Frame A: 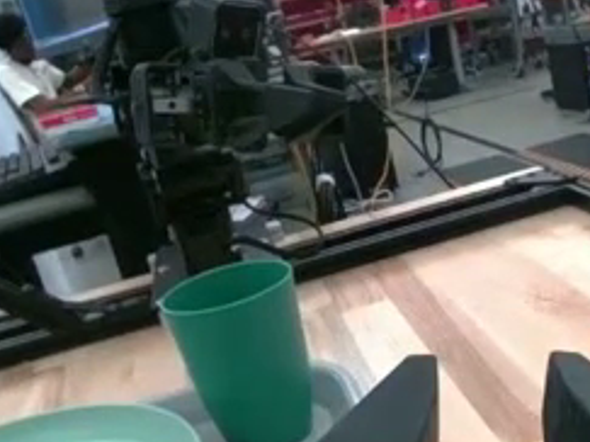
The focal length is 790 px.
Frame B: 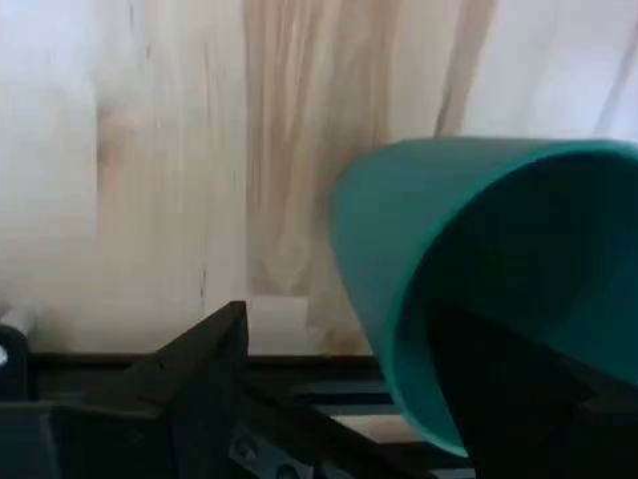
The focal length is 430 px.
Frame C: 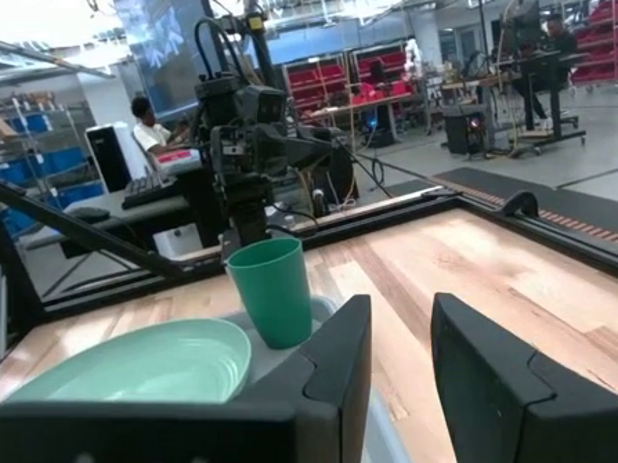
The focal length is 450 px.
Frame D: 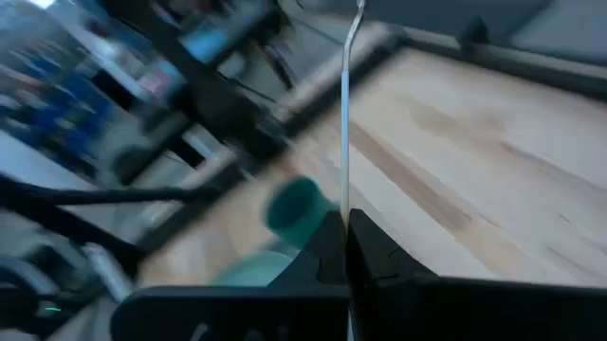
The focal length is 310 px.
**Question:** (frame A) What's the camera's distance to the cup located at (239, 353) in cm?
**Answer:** 46.2 centimeters.

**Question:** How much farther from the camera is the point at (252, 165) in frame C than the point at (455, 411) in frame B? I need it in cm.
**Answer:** 49.0 centimeters.

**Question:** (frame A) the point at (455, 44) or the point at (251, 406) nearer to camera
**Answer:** The point at (251, 406).

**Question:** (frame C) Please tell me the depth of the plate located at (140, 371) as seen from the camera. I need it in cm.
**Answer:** 52.0 centimeters.

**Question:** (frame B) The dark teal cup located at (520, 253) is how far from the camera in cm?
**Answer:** 15.6 centimeters.

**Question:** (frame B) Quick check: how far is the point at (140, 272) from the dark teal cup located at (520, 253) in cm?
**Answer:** 16.1 centimeters.

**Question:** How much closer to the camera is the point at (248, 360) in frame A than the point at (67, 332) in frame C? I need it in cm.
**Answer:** 26.8 centimeters.

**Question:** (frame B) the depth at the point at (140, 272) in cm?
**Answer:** 19.7 centimeters.

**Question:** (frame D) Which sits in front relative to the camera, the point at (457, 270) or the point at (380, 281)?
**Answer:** The point at (380, 281).

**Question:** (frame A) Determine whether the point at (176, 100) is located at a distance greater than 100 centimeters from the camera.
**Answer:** No.

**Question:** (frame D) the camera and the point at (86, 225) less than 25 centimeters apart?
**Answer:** No.

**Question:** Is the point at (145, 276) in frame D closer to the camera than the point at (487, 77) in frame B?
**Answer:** No.

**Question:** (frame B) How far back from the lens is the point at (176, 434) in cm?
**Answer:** 6.0 centimeters.

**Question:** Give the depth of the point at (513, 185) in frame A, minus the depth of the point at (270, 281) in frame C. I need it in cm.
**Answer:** 43.4 centimeters.

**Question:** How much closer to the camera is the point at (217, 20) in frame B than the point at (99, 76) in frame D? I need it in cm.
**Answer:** 171.2 centimeters.

